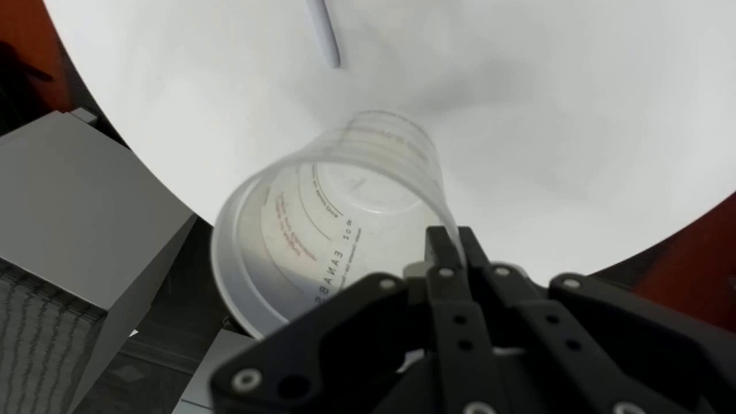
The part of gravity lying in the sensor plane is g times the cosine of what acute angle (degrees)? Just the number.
52

